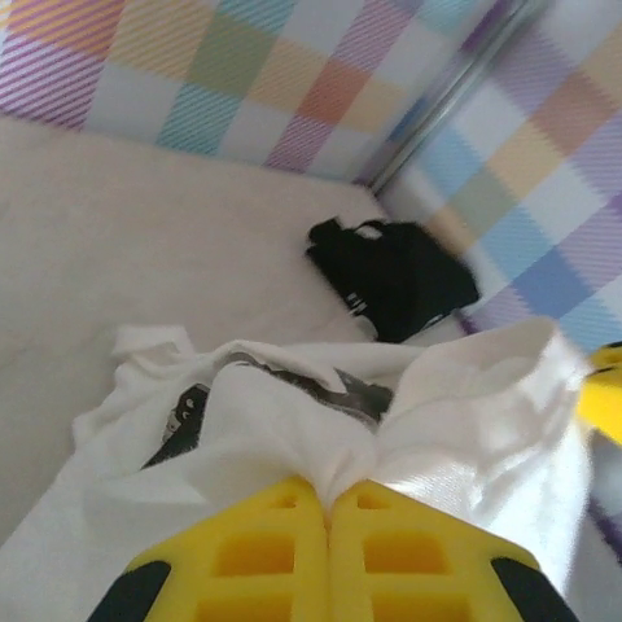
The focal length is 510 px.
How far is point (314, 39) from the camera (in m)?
0.610
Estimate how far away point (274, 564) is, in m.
0.073
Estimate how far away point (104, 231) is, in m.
0.470
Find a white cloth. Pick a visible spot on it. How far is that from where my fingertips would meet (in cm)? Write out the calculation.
Where the fingertips would meet: at (328, 505), depth: about 9.3 cm
White cloth: at (477, 437), depth: about 15.7 cm
Ahead = object depth - fingertip depth = 15.7 - 9.3 = 6.4 cm
Right of the fingertips: about 4.7 cm
Down from the fingertips: about 0.3 cm
Straight-line distance = sqrt(ahead^2 + right^2 + down^2) = sqrt(6.4^2 + 4.7^2 + 0.3^2) = 7.9 cm
